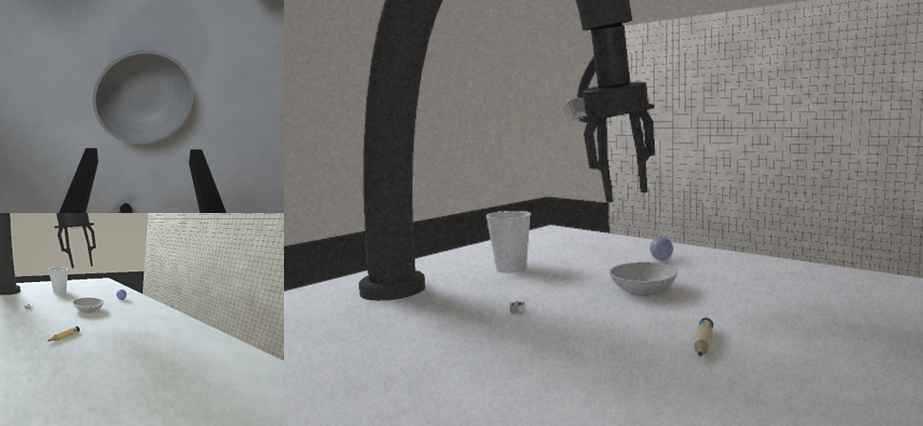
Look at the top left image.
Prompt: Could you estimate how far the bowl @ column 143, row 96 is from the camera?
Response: 26.2 cm

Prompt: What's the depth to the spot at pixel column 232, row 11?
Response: 24.1 cm

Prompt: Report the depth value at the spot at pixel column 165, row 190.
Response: 32.8 cm

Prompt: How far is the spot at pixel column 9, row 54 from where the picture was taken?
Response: 23.0 cm

